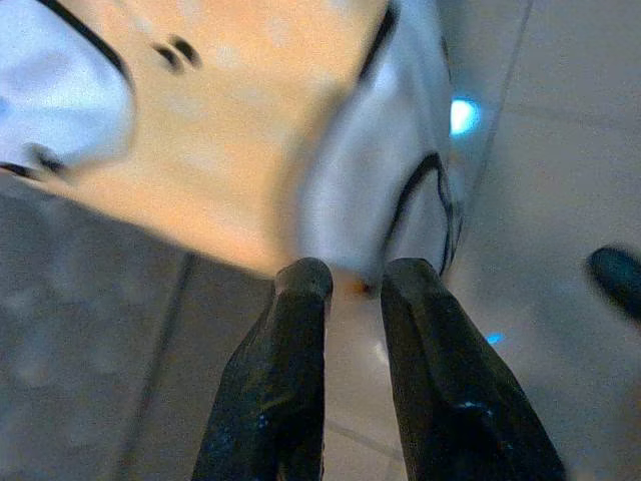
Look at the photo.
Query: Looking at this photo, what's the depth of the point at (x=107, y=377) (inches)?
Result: 15.1 inches
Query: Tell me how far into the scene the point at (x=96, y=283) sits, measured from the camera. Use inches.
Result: 13.5 inches
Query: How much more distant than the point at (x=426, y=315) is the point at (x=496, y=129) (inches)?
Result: 21.4 inches
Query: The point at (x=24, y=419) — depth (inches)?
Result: 12.7 inches
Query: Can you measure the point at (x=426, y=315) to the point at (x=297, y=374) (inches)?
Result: 1.0 inches
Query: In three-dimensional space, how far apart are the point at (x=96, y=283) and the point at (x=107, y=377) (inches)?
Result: 4.0 inches
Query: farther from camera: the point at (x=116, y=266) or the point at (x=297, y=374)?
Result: the point at (x=116, y=266)
